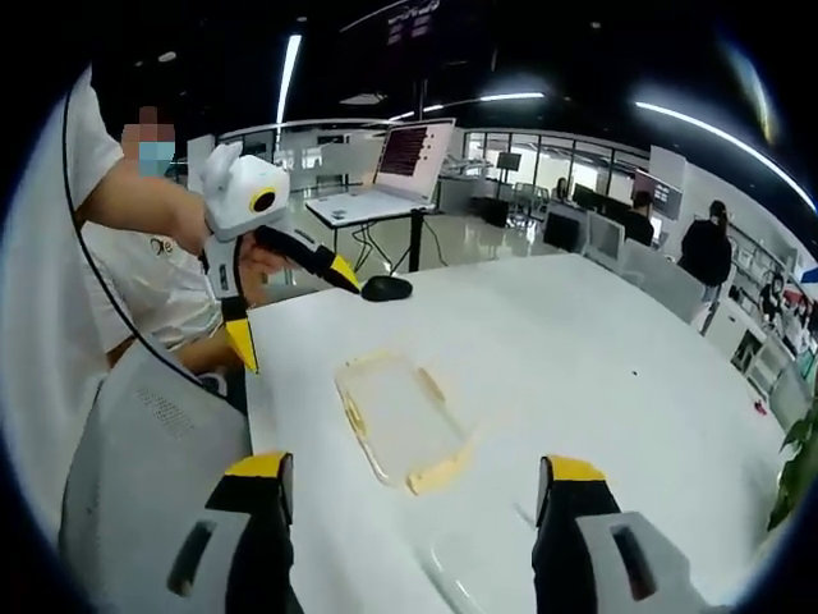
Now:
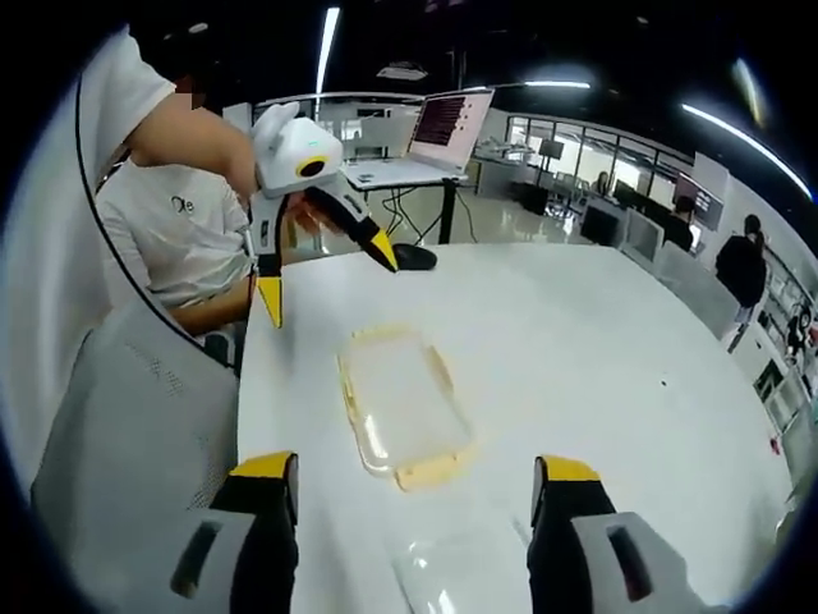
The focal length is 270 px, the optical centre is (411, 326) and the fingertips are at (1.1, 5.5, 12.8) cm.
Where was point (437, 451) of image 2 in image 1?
[439, 457]
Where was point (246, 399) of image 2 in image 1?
[256, 434]
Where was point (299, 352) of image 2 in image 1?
[299, 385]
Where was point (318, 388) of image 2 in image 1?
[324, 414]
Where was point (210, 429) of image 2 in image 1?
[223, 460]
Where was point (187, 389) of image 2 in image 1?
[196, 428]
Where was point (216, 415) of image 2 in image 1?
[227, 448]
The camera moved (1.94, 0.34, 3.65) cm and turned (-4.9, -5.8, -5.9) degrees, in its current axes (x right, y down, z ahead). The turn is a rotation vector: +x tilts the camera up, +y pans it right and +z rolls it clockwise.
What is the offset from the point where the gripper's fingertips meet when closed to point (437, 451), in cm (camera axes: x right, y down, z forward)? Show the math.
Match in image 1: (439, 457)
Lens distortion: small
With the camera's turn undone = (439, 457) rotated by (4.9, 5.8, 5.9) degrees = (453, 435)
Parallax in x = 453 - 437 = 16 px
Pixels from centre = 453 - 411 = 42 px
Depth = (focal length × move right - pixels from centre × move ahead) / parallax = (270 × 1.94 - 42 × 3.65) / 16 = (523.8 - 153.3) / 16 = 370.5 / 16 = 23.2 cm
Right of the camera ≈ 2.4 cm
Down from the camera ≈ 11.6 cm
Offset = (right, down, depth) - fingertips = (2.4, 11.6, 23.2) - (1.1, 5.5, 12.8) = (1.3, 6.1, 10.4) cm
Between the fingers? no
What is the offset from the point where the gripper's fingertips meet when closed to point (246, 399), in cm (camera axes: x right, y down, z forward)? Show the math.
Match in image 1: (256, 434)
Lens distortion: large, but it mostly cancels out here
With the camera's turn undone = (256, 434) rotated by (4.9, 5.8, 5.9) degrees = (286, 390)
Parallax in x = 286 - 246 = 40 px
Pixels from centre = 286 - 411 = -125 px
Depth = (focal length × move right - pixels from centre × move ahead) / parallax = (270 × 1.94 - (-125) × 3.65) / 40 = (523.8 - (-456.25)) / 40 = 980.05 / 40 = 24.5 cm
Right of the camera ≈ -17.9 cm
Down from the camera ≈ 7.9 cm
Offset = (right, down, depth) - fingertips = (-17.9, 7.9, 24.5) - (1.1, 5.5, 12.8) = (-19.0, 2.4, 11.7) cm
Between the fingers? no
